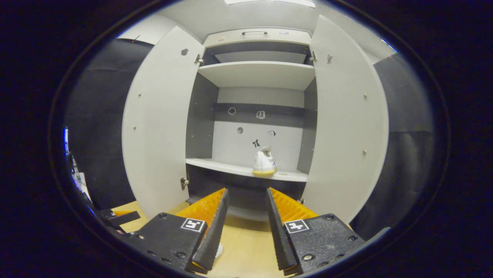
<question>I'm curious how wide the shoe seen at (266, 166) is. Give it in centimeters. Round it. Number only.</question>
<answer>6</answer>
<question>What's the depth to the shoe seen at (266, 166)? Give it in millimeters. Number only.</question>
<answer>376</answer>
